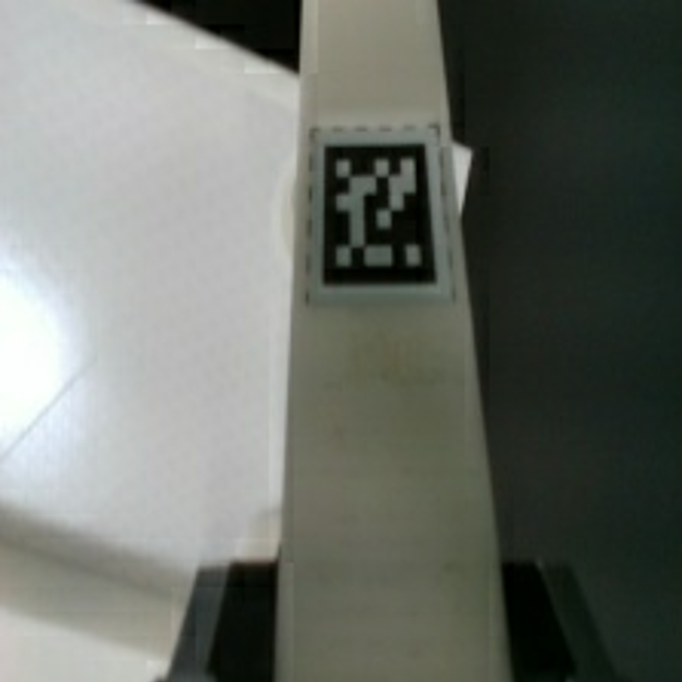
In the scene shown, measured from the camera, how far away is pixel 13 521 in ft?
0.695

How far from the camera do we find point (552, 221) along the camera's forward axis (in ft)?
0.656

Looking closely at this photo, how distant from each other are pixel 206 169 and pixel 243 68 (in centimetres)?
2.6

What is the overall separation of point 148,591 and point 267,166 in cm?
12.1

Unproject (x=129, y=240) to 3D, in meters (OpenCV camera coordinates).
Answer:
(-0.084, -0.023, 0.193)

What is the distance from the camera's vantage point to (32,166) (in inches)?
7.40

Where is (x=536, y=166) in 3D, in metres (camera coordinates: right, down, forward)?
(0.080, -0.040, 0.196)

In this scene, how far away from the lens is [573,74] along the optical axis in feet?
0.625

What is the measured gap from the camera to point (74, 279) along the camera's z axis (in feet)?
0.641

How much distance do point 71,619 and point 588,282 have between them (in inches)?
9.21

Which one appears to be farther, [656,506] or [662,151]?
[656,506]

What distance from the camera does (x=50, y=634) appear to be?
204 millimetres

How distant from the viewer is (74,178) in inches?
7.44

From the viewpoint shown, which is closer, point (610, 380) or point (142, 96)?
point (142, 96)

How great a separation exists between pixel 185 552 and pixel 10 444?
76 mm

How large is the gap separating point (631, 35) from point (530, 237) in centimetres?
5.7

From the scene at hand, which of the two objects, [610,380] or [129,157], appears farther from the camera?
[610,380]

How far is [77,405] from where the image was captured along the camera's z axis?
0.669ft

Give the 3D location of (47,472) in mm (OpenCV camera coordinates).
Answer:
(-125, 32, 209)

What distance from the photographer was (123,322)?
0.652 ft

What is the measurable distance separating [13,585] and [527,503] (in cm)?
22.5
